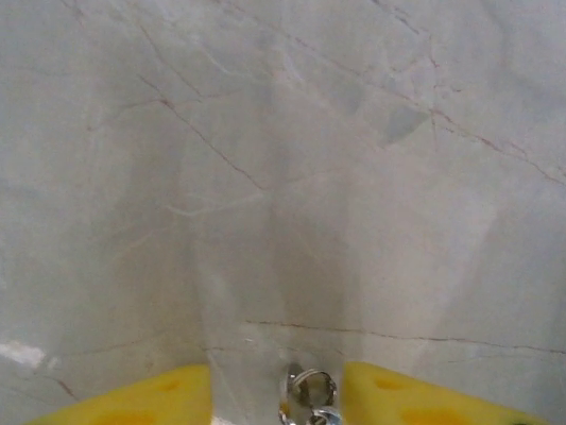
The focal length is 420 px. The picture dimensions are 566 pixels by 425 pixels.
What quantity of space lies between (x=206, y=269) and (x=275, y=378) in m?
0.032

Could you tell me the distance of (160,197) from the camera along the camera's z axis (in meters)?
0.081

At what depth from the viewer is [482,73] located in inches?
3.49

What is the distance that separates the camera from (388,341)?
0.099m

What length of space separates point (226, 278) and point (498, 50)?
74 mm

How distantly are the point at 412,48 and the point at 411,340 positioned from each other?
0.066 m

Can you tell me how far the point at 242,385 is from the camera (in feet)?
0.308

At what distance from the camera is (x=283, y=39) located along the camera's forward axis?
0.259ft

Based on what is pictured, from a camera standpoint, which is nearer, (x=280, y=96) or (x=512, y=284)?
(x=280, y=96)

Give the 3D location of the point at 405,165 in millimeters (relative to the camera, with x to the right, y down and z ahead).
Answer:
(26, -10, 90)

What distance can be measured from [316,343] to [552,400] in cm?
7.3

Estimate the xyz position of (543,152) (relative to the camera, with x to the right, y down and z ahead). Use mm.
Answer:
(59, -14, 96)

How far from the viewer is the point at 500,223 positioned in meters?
0.098

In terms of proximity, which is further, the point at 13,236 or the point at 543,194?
the point at 543,194

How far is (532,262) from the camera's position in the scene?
103mm

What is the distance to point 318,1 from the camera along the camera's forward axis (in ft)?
0.258

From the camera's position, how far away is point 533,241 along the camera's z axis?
101mm

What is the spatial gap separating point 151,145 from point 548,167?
0.289ft

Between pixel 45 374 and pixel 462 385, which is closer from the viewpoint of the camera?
pixel 45 374

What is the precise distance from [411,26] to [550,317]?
0.267ft

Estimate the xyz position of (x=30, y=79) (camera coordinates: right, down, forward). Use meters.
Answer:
(-0.044, -0.023, 0.072)
